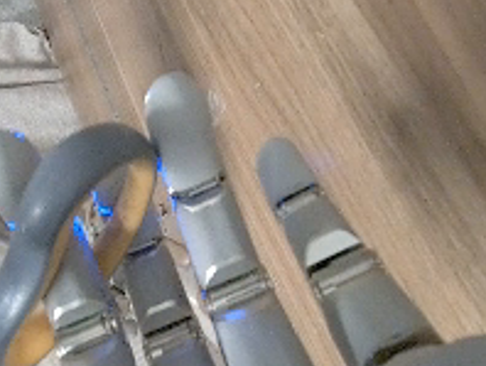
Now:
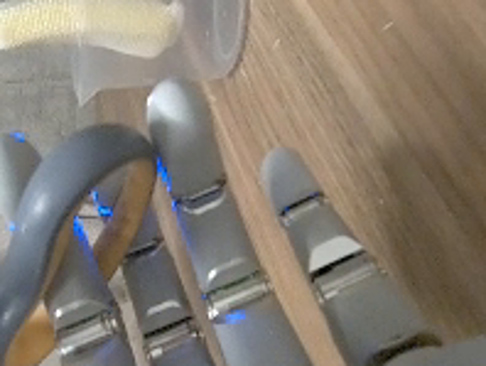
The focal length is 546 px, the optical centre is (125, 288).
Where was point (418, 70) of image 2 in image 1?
out of view
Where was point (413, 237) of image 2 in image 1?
[350, 66]
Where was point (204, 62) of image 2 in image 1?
out of view
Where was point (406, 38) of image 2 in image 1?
out of view
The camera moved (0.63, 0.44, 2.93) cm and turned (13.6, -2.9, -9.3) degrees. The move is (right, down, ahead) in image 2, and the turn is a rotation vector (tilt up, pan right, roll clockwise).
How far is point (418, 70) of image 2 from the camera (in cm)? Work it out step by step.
Match in image 1: out of view, so can't triangulate
Depth by eye ≈ 17.8 cm
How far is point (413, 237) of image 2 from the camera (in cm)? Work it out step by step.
Match in image 1: (350, 66)
Lens distortion: small, but non-square pixels can throw off triangulation
Depth by eye ≈ 18.9 cm
